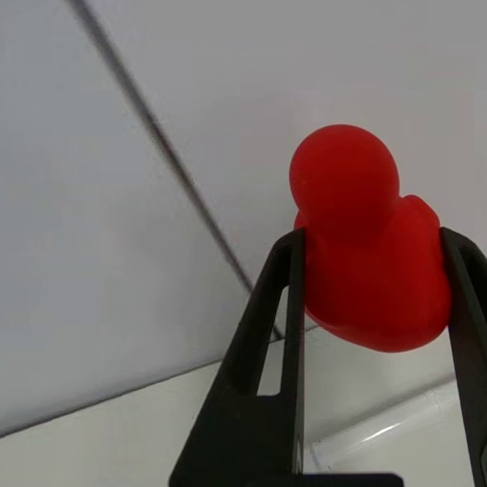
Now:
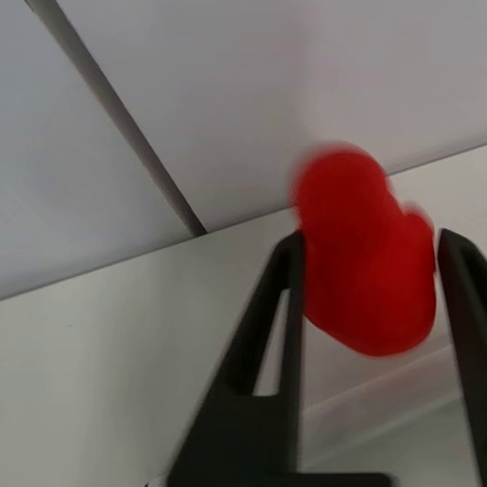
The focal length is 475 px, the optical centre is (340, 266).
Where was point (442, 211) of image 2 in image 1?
hidden
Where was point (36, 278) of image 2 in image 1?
[188, 366]
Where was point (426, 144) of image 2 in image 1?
hidden
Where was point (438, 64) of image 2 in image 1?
hidden
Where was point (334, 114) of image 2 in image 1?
hidden
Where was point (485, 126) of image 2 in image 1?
hidden
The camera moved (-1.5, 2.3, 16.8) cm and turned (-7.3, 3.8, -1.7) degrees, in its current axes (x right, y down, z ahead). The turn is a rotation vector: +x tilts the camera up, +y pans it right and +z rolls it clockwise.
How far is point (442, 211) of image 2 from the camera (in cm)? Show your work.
Match in image 1: hidden, so can't triangulate
Depth ≈ 20.3 cm
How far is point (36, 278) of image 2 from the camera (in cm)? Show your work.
Match in image 1: (188, 366)
Lens distortion: small
Without the rotation = (188, 366) rotated by (7.3, -3.8, 1.7) degrees = (153, 301)
Parallax in x = 153 − 36 = 117 px
Pixels from centre = 153 − 340 = -187 px
Depth = (focal length × move right − pixels from centre × move ahead) ÷ parallax = (475 × (-1.5) − (-187) × 16.8) ÷ 117 = (-712.5 − (-3141.6)) ÷ 117 = 2429.1 ÷ 117 = 20.8 cm
